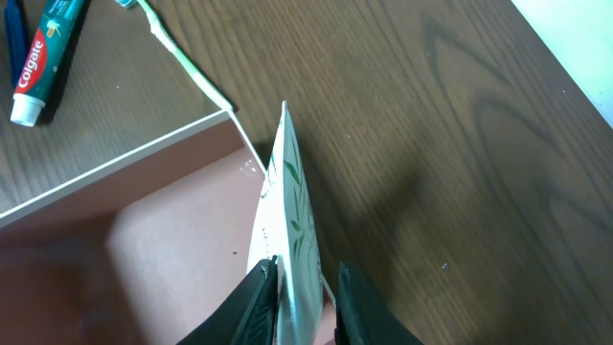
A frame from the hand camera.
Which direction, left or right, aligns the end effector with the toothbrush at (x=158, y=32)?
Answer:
left
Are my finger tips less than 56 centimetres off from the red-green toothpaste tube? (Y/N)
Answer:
Y
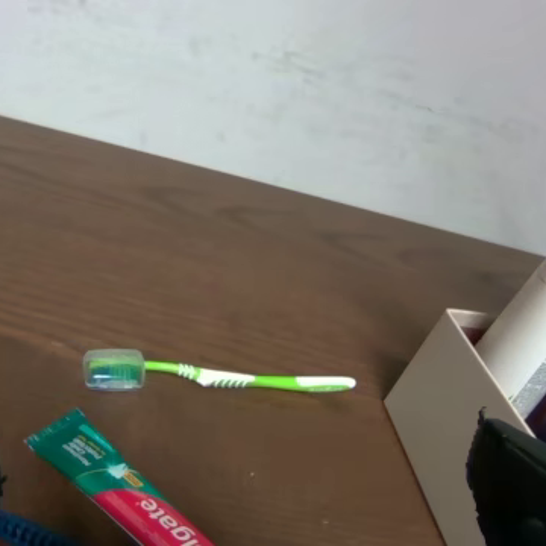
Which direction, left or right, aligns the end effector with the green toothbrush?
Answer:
left
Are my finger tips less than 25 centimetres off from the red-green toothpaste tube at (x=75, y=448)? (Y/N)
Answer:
Y
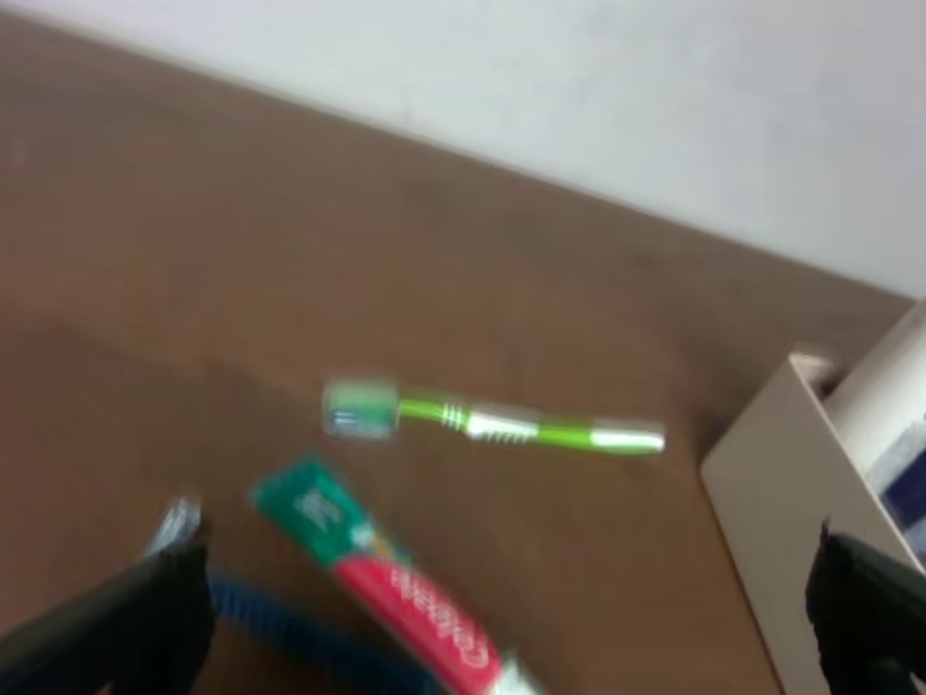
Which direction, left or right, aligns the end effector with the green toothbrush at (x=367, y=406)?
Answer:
left
